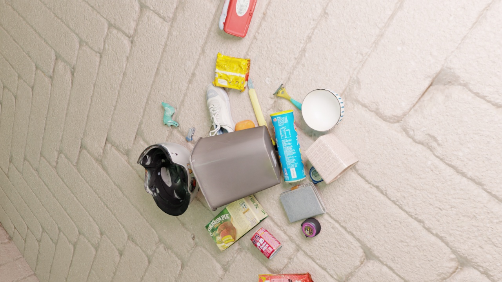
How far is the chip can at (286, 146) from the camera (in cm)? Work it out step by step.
Edge pixels: (281, 111), (296, 181)
Physical span across the view ≈ 21.6 cm
Apparent span = √((296 - 281)² + (181 - 111)²) = 72 px
Focal length ≈ 360 px
Distance = focal length · physical span / apparent span = 360 · 21.6 / 72 = 108.0 cm
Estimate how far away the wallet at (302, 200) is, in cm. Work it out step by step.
Edge pixels: (283, 207), (320, 197)
Physical span across the view ≈ 11.8 cm
Apparent span = √((320 - 283)² + (207 - 197)²) = 38 px
Distance = focal length · physical span / apparent span = 360 · 11.8 / 38 = 111.8 cm
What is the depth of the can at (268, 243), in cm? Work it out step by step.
Edge pixels: (255, 232), (276, 254)
Physical span across the view ≈ 10.2 cm
Apparent span = √((276 - 255)² + (254 - 232)²) = 30 px
Distance = focal length · physical span / apparent span = 360 · 10.2 / 30 = 122.4 cm
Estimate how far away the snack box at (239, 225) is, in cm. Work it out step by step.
Edge pixels: (211, 237), (258, 201)
Physical span across the view ≈ 21.0 cm
Apparent span = √((258 - 211)² + (237 - 201)²) = 59 px
Distance = focal length · physical span / apparent span = 360 · 21.0 / 59 = 128.1 cm
